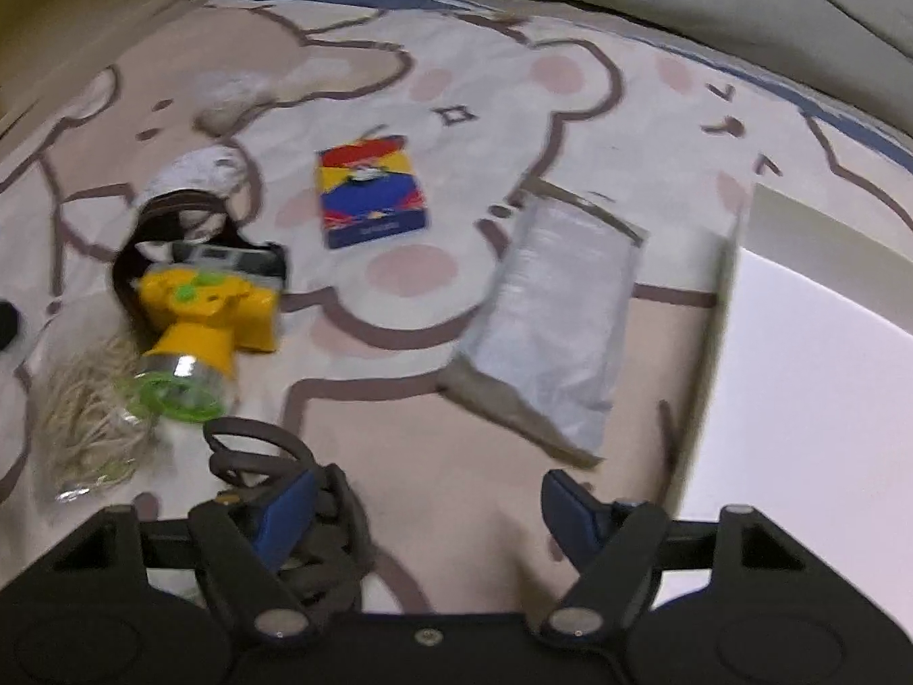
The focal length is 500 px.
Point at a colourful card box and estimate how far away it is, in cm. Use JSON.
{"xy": [371, 199], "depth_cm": 28.8}
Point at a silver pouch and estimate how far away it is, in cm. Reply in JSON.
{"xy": [558, 318], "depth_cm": 22.8}
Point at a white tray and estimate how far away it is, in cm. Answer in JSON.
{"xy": [760, 202], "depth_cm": 23.6}
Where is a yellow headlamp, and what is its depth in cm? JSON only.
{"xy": [206, 303], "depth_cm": 21.7}
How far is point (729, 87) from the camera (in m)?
0.33
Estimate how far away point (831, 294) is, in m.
0.24
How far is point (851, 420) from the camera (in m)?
0.20
